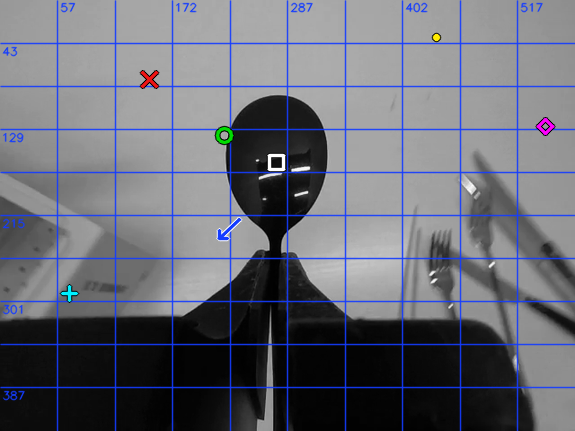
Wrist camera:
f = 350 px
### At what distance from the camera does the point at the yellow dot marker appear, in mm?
402 mm from the camera.

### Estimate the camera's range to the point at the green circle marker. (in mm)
About 338 mm.

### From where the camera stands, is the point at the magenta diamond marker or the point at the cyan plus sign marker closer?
The point at the cyan plus sign marker is nearer the lens.

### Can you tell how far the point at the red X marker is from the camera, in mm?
339 mm.

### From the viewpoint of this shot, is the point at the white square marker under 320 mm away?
Yes.

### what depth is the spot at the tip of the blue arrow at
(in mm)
It's 316 mm away.

